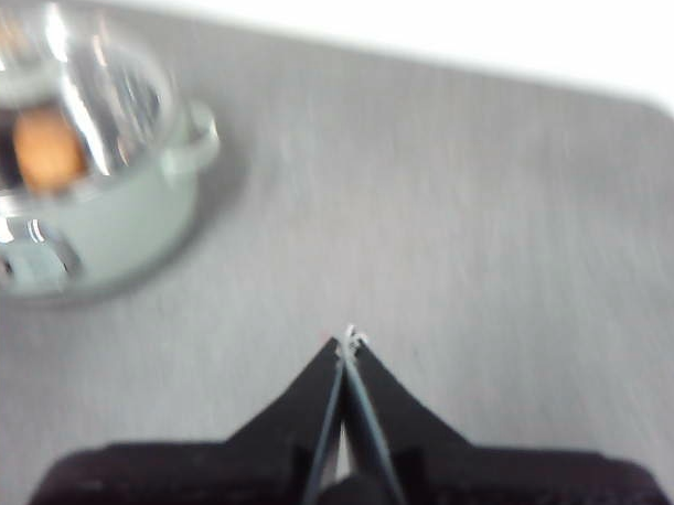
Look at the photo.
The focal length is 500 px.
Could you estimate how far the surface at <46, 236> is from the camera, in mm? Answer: 384
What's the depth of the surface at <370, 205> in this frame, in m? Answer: 0.588
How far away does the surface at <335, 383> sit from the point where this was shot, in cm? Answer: 10.5
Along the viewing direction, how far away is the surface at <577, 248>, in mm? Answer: 579
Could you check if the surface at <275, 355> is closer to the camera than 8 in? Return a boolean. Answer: false
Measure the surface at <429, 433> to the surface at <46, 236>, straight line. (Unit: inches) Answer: 15.1
